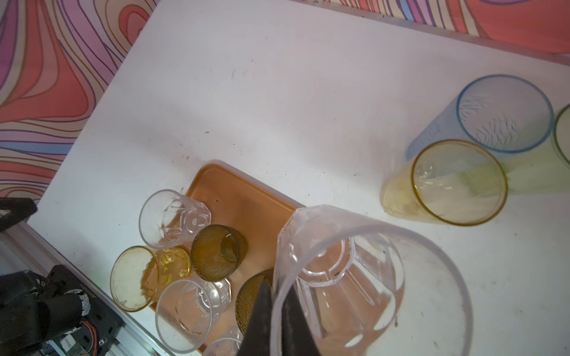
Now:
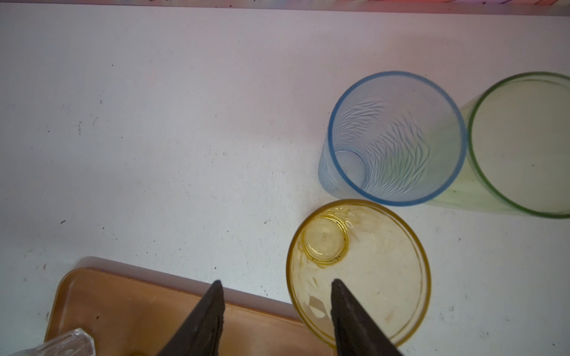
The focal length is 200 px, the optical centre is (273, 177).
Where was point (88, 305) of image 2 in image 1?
[212, 191]
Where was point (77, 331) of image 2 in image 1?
[202, 204]
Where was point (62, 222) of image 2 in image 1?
[206, 132]
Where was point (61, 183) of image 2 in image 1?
[211, 107]
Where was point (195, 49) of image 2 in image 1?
[331, 42]
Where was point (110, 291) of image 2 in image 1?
[230, 186]
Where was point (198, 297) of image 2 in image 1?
[291, 211]
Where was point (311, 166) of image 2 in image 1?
[401, 146]
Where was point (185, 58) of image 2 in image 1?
[322, 46]
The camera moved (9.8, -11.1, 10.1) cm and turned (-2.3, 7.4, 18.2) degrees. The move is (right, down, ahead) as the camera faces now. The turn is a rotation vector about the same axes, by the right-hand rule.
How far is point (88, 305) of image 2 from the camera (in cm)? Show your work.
Same point in image 1: (212, 191)
Lens distortion: small, but non-square pixels can throw off triangulation
Depth ~ 27.5 cm
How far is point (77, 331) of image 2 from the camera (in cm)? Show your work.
Same point in image 1: (202, 204)
Lens distortion: small, but non-square pixels can throw off triangulation
Depth ~ 26.7 cm
